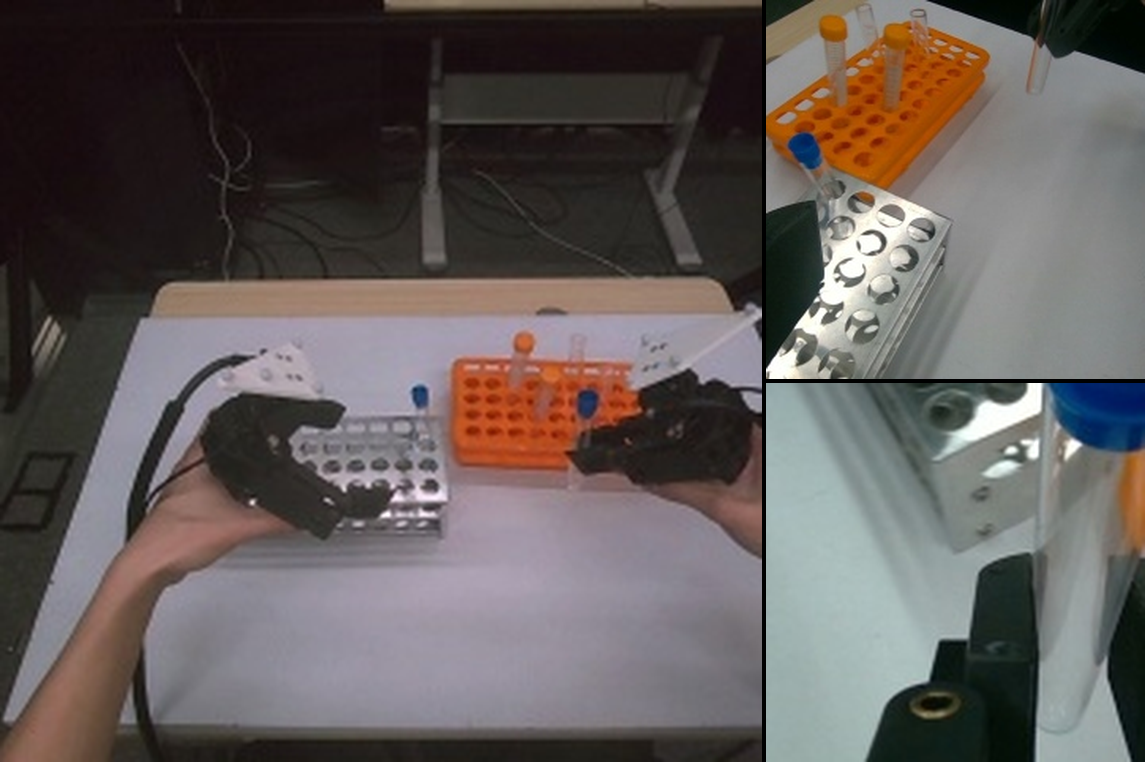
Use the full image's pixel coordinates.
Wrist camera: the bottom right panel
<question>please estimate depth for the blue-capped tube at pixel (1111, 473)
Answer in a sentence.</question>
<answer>It's about 0.052 m away.</answer>
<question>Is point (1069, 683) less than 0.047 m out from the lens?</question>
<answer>nope</answer>
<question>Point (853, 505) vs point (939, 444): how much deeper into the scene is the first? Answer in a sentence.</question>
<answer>Point (853, 505) is farther by 0.081 m.</answer>
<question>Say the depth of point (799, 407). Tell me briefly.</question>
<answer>Roughly 0.337 m.</answer>
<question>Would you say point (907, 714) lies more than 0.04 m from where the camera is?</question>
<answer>yep</answer>
